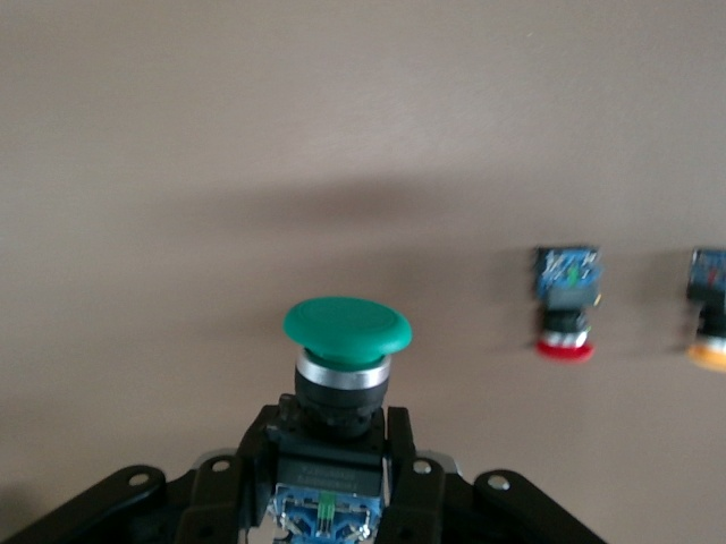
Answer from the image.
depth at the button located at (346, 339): 0.132 m
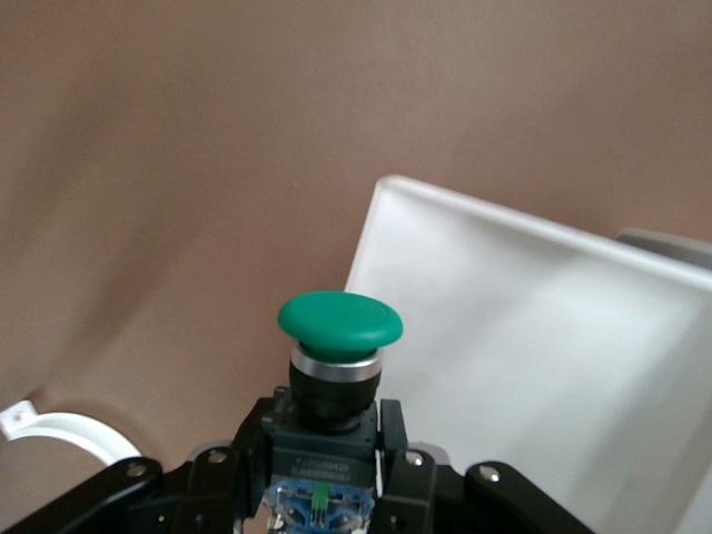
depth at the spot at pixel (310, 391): 0.135 m
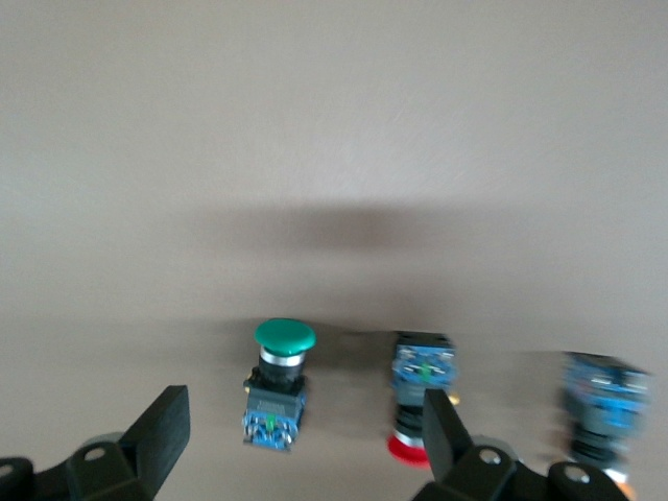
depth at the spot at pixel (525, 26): 0.239 m
